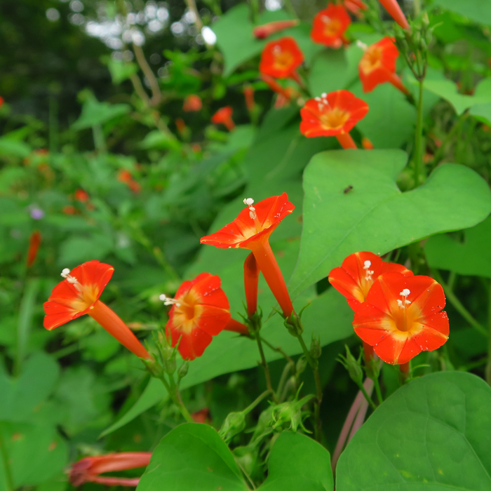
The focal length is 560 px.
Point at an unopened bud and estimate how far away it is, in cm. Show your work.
Location: (352, 366)
Endpoints: (345, 346), (360, 383)
Span in the image = sqrt((360 - 345)**2 + (383 - 346)**2) = 40 px
True span ~ 1.0 cm
Distance = focal length * true span / span in the image = 560 * 1.0 / 40 = 14.0 cm
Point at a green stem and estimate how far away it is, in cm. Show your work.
Location: (419, 133)
Endpoints: (416, 186), (421, 78)
Span in the image = sqrt((421 - 416)**2 + (186 - 78)**2) = 108 px
True span ~ 3.5 cm
Distance = focal length * true span / span in the image = 560 * 3.5 / 108 = 18.1 cm
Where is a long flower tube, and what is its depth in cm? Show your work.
Location: (258, 240)
Endpoints: (245, 200), (285, 316)
Span in the image = sqrt((285 - 245)**2 + (316 - 200)**2) = 123 px
True span ~ 3.3 cm
Distance = focal length * true span / span in the image = 560 * 3.3 / 123 = 15.0 cm
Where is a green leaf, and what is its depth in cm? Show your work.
Location: (191, 462)
Endpoints: (148, 465), (235, 462)
Span in the image = sqrt((235 - 148)**2 + (465 - 462)**2) = 87 px
True span ~ 2.2 cm
Distance = focal length * true span / span in the image = 560 * 2.2 / 87 = 14.2 cm
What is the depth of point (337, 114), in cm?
19.0
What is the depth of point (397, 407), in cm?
14.1
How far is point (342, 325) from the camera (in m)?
0.170
